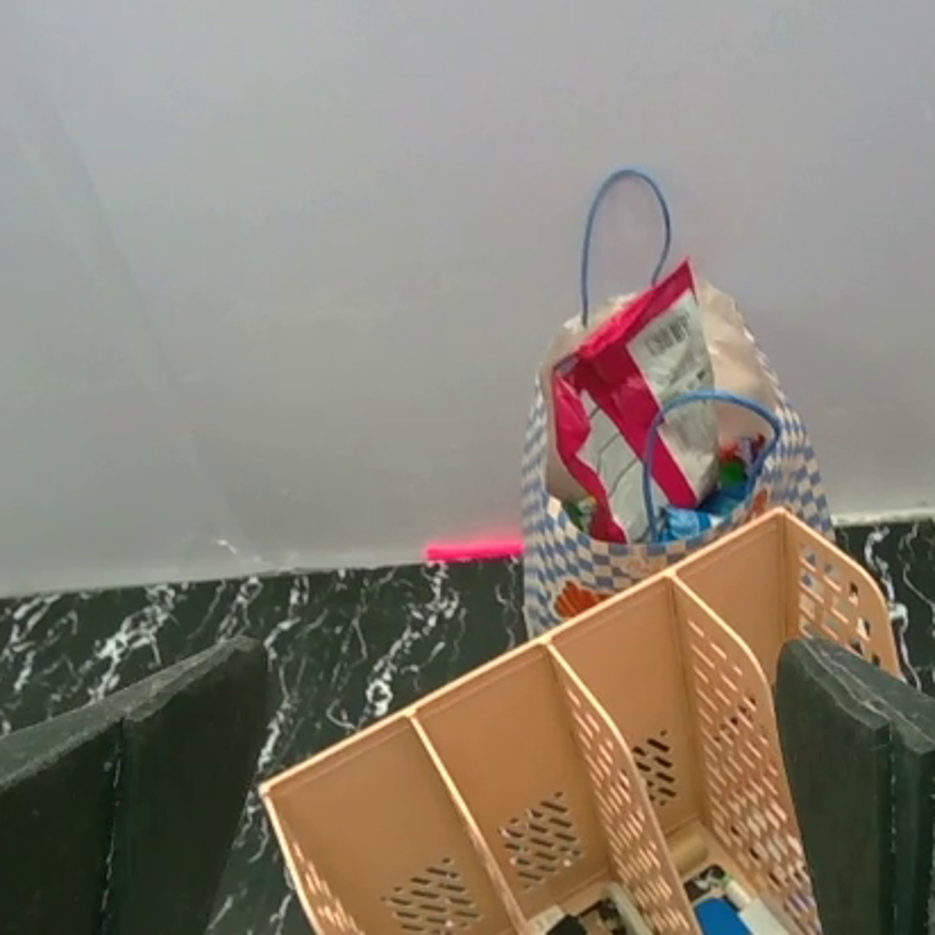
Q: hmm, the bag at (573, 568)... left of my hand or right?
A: right
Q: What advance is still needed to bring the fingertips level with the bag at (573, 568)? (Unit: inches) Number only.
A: 10.9
